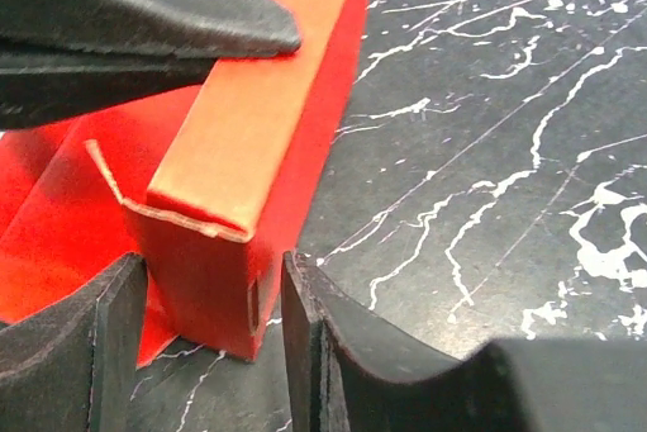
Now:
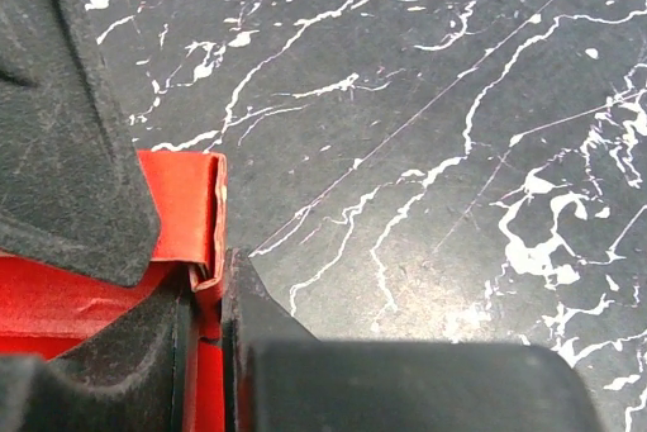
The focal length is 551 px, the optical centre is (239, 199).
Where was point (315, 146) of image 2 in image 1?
[391, 159]
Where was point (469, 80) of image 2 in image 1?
[535, 104]
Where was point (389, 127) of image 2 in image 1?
[459, 144]
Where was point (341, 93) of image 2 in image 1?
[413, 114]
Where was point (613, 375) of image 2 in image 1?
out of view
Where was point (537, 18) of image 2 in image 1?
[600, 50]
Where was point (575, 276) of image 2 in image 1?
out of view
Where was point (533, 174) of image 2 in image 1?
[603, 187]
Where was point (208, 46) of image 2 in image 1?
hidden
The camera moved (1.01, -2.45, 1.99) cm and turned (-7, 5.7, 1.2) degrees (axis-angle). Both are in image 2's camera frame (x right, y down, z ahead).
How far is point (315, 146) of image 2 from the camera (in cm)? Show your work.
Same point in image 1: (391, 159)
Lens distortion: small
Corrected for the turn = (391, 159) rotated by (7, -5.7, -1.2) degrees = (334, 89)
Disparity in y = 89 - 146 = -57 px
Pixels from centre = 89 - 199 = -110 px
Depth = (focal length · move down - pixels from centre · move ahead) / disparity = (551 · (-2.45) - (-110) · 1.99) / (-57) = (-1349.95 - (-218.9)) / (-57) = -1131.05 / (-57) = 19.8 cm
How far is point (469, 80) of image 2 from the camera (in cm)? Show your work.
Same point in image 1: (535, 104)
Lens distortion: small
Corrected for the turn = (535, 104) rotated by (7, -5.7, -1.2) degrees = (472, 33)
Disparity in y = 33 - 80 = -47 px
Pixels from centre = 33 - 199 = -166 px
Depth = (focal length · move down - pixels from centre · move ahead) / disparity = (551 · (-2.45) - (-166) · 1.99) / (-47) = (-1349.95 - (-330.34)) / (-47) = -1019.61 / (-47) = 21.7 cm
